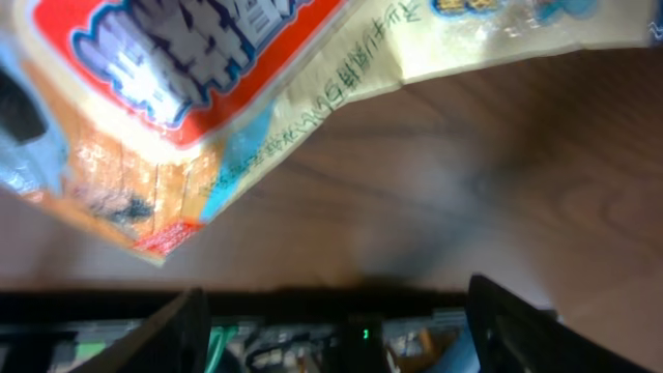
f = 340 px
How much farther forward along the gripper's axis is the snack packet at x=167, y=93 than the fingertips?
It's 0.5 in.
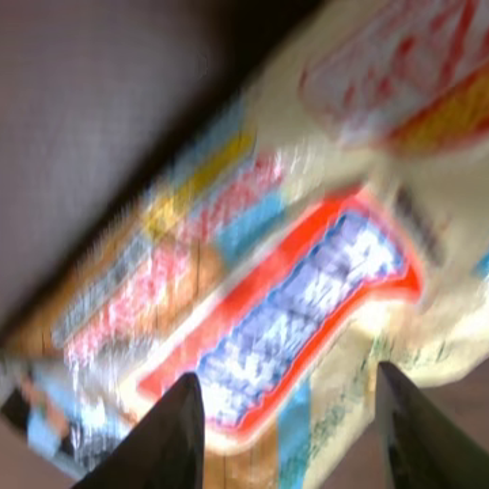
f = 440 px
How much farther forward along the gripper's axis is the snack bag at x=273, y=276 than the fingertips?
It's 1.2 in.
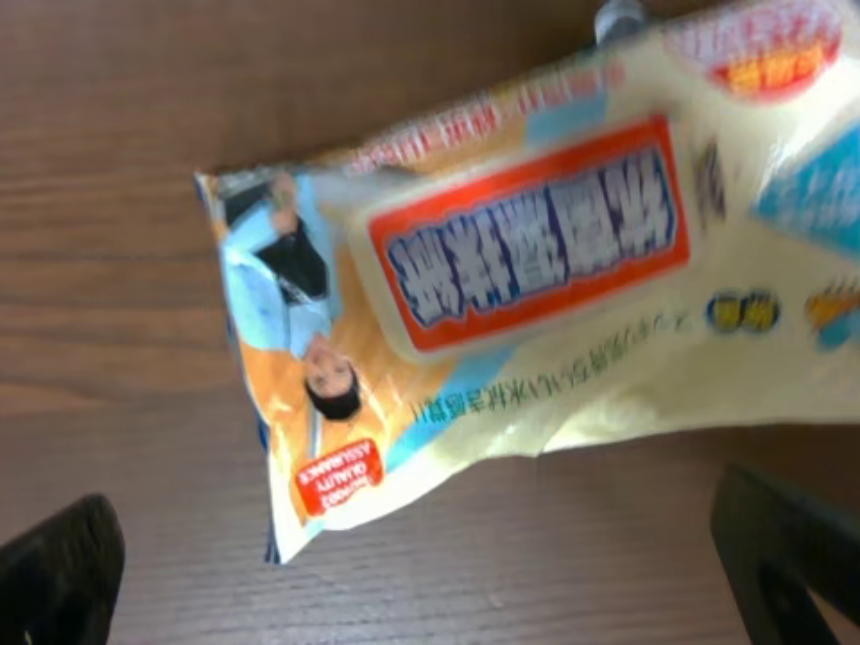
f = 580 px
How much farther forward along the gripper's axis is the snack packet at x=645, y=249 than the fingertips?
It's 3.2 in.
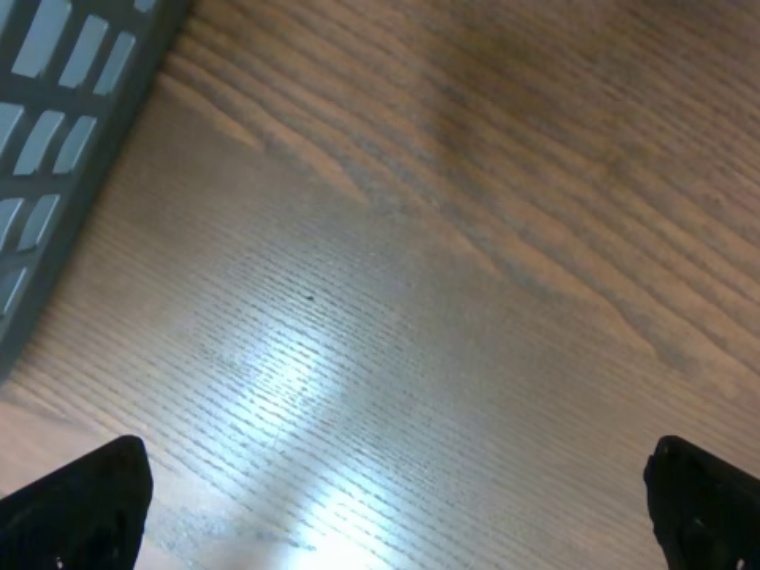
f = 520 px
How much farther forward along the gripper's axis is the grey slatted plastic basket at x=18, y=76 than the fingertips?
It's 3.8 in.
